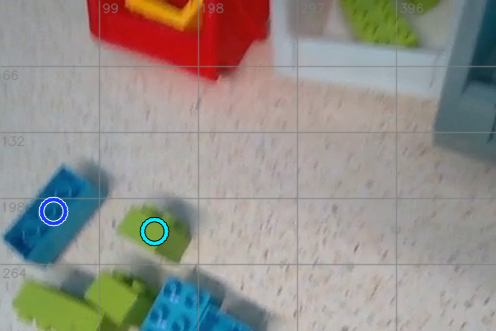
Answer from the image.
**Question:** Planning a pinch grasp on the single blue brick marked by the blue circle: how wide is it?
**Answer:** 3.7 cm

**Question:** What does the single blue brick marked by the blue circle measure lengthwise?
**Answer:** 6.5 cm

